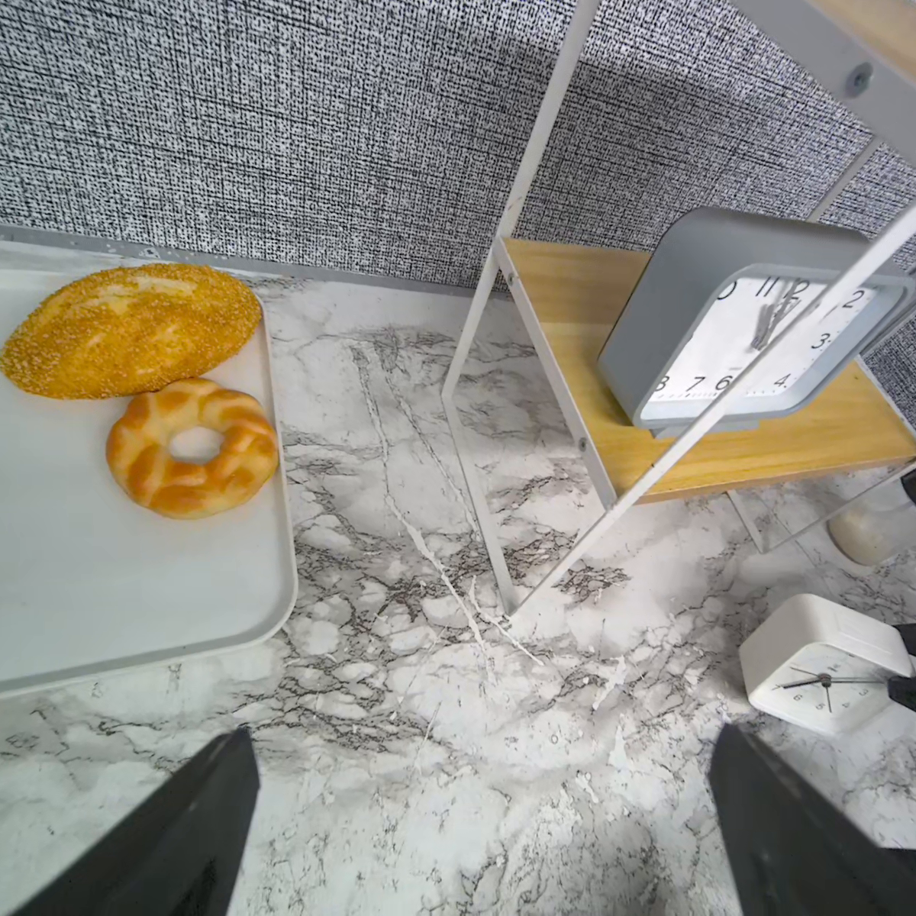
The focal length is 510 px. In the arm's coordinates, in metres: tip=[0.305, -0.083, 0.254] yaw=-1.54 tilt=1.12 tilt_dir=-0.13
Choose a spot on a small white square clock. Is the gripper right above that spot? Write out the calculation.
Small white square clock: pixel (823, 656)
Going straight down, the gripper lands at: (339, 827)
Offset right in the image ~ 0.295 m
Offset up in the image ~ 0.088 m
Image right, in the arm's axes = (cos(yaw), sin(yaw)) = (cos(-1.54), sin(-1.54)) = (0.031, -1.000)
Image up, in the arm's axes = (-sin(yaw), cos(yaw)) = (1.000, 0.031)
Move = offset right * image right + offset up * image up = 0.295 * (0.031, -1.000) + 0.088 * (1.000, 0.031) = (0.097, -0.292) m
Goal = tip + move = (0.305, -0.083) + (0.097, -0.292) = (0.402, -0.375) m
Length of the move = sqrt(0.097**2 + (-0.292)**2) = 0.308 m
Lined up (within 0.02 m)? 0.308 >= 0.02, so no
